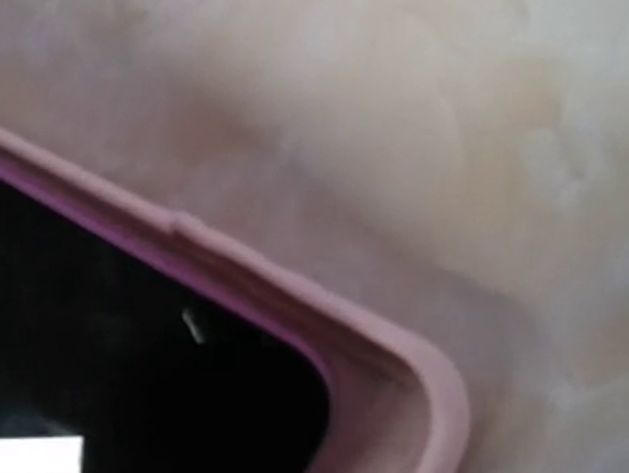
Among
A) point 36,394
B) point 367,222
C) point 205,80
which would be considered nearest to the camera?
point 36,394

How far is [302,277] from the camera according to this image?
6.56 inches

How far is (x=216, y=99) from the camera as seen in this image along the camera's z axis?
0.185m

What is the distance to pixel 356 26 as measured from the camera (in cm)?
17.4

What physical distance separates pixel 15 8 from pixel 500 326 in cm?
14.7

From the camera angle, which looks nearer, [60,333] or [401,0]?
[60,333]

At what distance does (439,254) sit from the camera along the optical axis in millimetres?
156

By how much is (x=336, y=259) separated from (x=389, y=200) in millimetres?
14

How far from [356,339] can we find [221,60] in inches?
2.60

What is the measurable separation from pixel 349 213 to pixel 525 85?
38mm

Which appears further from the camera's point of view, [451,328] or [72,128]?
[72,128]

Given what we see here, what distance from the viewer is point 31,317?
133 millimetres

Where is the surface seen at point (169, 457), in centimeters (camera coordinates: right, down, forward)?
(-2.1, 3.3, 13.3)

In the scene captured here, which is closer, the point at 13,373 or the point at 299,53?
the point at 13,373

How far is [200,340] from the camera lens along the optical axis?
0.133 m

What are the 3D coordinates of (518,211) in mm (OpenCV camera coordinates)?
(34, -4, 151)

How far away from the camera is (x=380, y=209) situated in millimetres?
163

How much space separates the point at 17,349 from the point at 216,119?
7.0 cm

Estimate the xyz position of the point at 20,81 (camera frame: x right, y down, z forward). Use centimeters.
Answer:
(-7.1, -3.8, 21.4)

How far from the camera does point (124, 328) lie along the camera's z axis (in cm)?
13.3

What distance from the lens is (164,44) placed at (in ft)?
0.638

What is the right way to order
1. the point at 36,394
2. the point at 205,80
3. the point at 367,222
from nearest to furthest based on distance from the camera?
1. the point at 36,394
2. the point at 367,222
3. the point at 205,80

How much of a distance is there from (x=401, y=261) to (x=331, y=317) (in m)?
0.016
